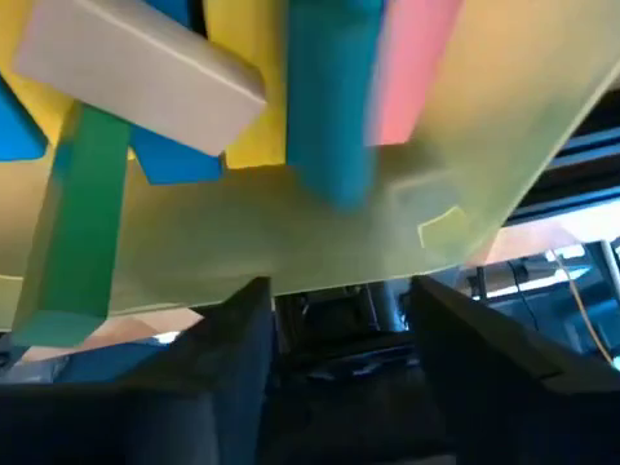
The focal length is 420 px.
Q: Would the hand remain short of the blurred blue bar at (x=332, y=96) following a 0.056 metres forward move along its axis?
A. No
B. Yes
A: A
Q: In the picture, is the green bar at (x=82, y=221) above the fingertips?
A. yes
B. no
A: A
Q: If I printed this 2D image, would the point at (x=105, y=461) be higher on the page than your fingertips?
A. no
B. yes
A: A
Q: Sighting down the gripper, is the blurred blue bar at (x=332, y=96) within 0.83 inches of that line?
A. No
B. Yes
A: A
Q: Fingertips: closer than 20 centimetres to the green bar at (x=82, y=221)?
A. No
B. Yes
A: B
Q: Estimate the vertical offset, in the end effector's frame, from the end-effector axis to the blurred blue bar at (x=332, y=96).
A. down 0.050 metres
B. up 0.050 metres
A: B
